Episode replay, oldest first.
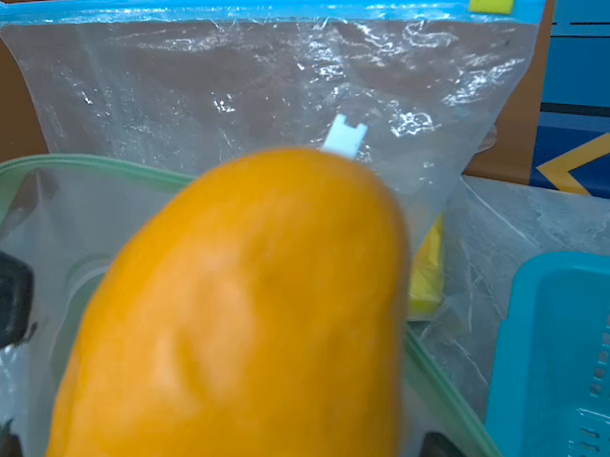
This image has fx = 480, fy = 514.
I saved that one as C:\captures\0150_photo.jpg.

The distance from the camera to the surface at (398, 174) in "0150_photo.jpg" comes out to 21.9 cm.
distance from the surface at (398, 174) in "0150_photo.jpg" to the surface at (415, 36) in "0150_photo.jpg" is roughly 5.5 cm
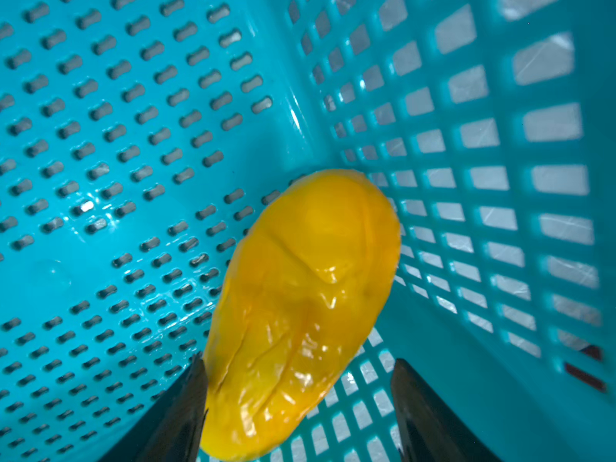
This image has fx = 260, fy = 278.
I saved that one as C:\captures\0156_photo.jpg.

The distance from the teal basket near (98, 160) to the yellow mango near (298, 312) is 10.4 cm.
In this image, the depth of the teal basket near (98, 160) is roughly 10.8 cm.
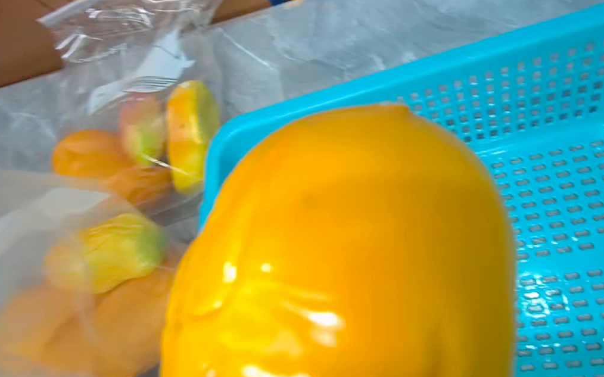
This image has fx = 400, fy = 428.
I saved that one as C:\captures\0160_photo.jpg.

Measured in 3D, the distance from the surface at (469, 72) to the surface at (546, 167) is 11.3 cm.
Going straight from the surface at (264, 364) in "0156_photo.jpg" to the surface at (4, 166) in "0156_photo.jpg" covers 13.2 cm.
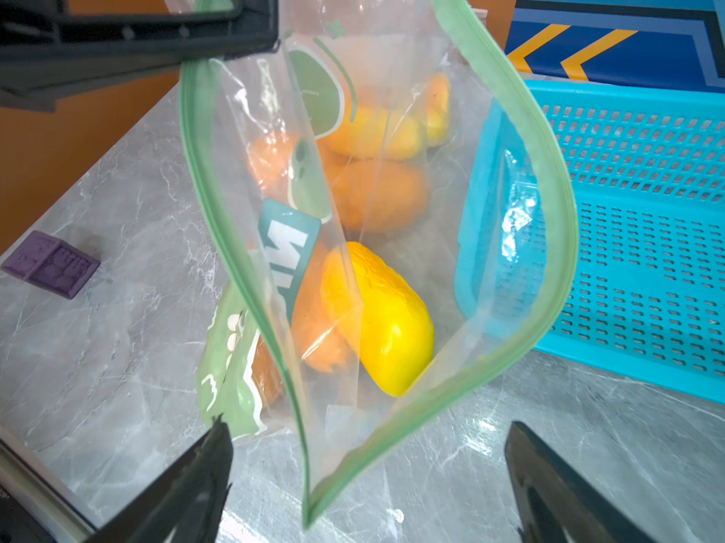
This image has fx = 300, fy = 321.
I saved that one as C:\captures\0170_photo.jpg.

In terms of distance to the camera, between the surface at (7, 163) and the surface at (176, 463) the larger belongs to the surface at (7, 163).
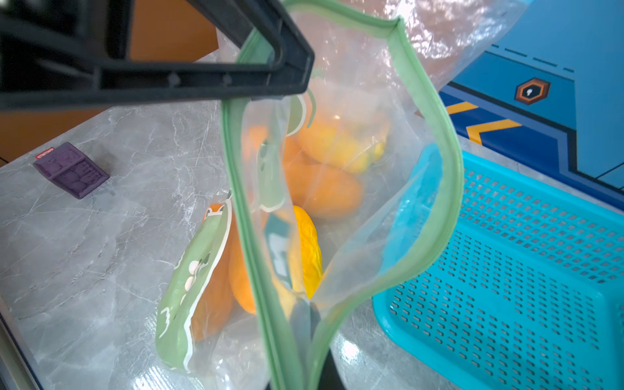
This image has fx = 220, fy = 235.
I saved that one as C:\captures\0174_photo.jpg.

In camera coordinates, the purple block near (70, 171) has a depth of 34.3 cm.
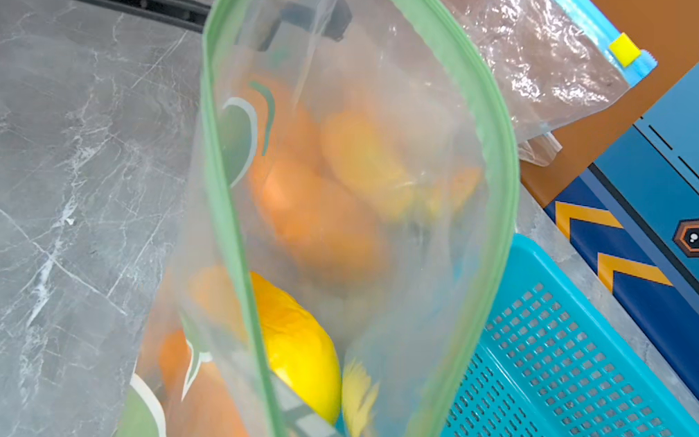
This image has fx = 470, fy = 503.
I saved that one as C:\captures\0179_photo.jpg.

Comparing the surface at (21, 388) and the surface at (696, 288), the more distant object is the surface at (696, 288).
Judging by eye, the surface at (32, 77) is 46.2 cm from the camera.
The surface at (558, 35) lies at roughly 25.1 cm from the camera.
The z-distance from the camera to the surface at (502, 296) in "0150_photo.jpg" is 45.2 cm.
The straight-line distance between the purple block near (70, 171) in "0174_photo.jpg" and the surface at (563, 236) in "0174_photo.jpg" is 73.6 cm.
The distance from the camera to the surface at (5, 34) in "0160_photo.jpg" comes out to 59.2 cm.
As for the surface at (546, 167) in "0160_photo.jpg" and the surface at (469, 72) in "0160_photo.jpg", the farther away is the surface at (546, 167) in "0160_photo.jpg".
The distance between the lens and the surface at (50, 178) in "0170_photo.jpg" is 51.0 cm.
